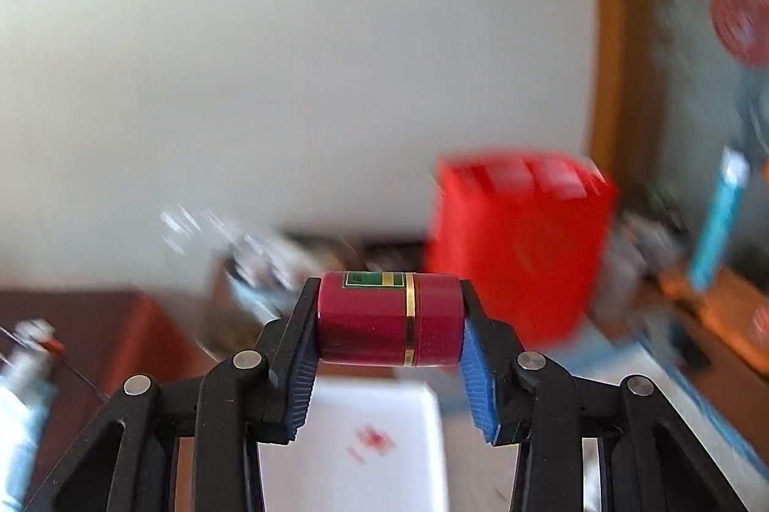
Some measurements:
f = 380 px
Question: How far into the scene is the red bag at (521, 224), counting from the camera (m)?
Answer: around 0.460m

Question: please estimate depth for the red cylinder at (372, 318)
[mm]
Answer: around 96mm

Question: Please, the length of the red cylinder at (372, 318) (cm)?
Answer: around 3.9cm

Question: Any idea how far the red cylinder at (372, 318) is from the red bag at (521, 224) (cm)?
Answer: around 40.3cm

